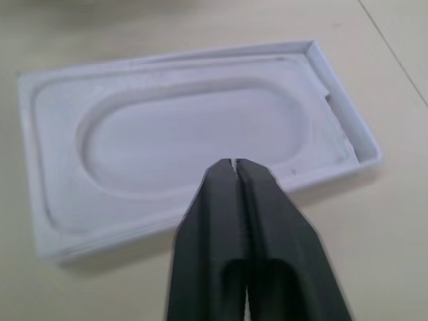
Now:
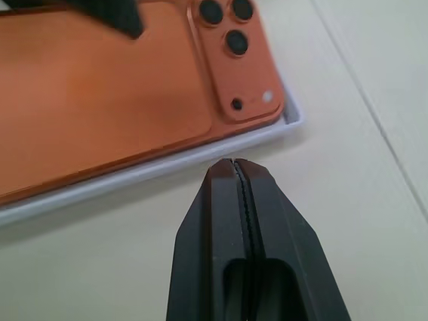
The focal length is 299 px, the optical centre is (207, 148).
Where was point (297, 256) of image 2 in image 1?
on the gripper
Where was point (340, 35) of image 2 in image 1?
[415, 69]
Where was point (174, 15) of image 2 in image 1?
moved
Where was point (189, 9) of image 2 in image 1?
moved
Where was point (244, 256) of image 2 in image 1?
on the gripper
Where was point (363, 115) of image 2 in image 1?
out of view
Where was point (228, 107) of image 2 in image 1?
moved
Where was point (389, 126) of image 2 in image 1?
out of view
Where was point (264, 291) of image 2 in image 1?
on the gripper
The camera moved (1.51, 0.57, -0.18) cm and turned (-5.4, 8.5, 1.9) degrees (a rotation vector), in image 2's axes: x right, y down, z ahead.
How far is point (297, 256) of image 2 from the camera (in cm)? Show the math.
Match in image 1: it moves with the camera, so can't triangulate
Depth by eye ≈ 5.9 cm
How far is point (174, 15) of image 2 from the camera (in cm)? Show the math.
Match in image 1: it moved, so can't triangulate
Depth by eye ≈ 16.8 cm
